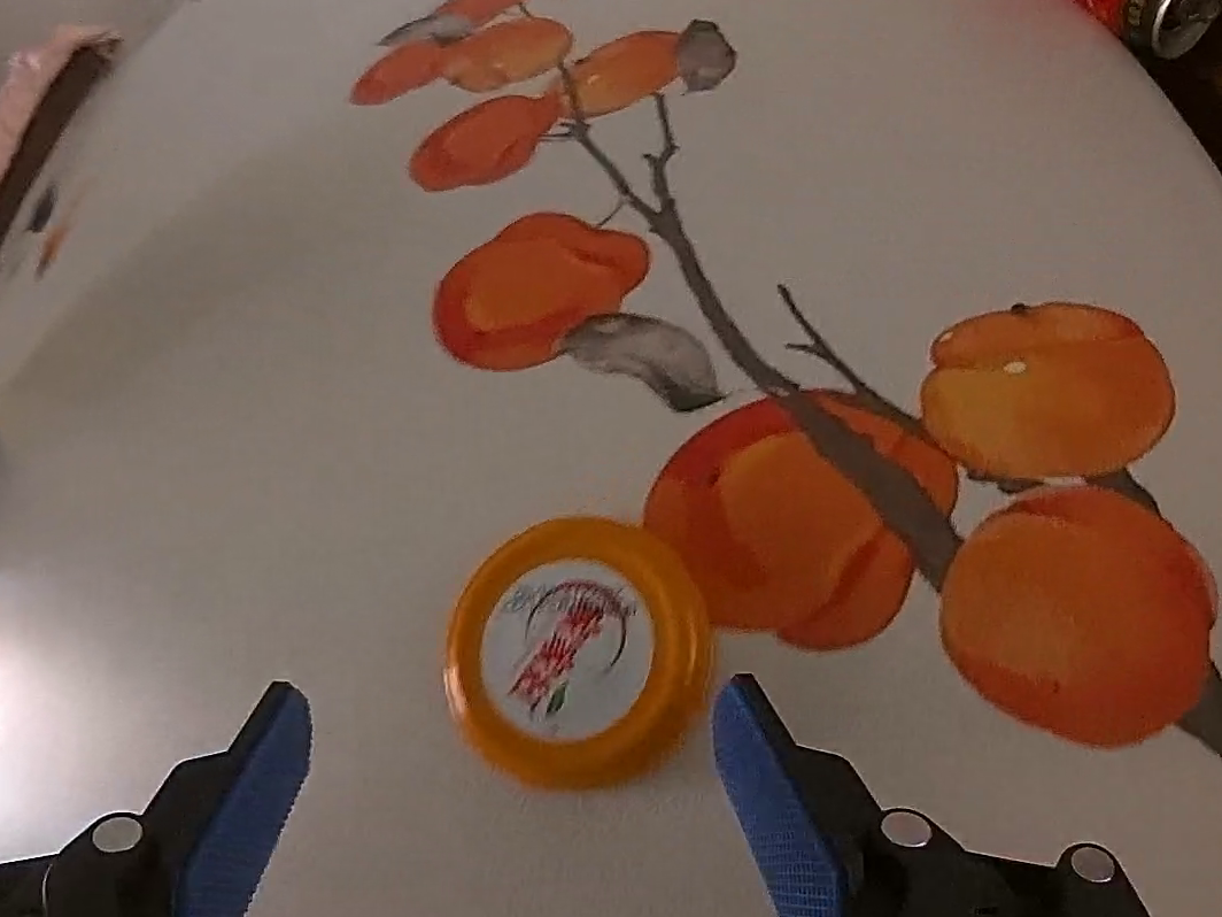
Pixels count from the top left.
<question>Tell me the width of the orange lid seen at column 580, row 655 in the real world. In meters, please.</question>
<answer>0.057 meters.</answer>
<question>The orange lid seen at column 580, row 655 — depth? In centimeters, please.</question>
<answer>14.0 centimeters.</answer>
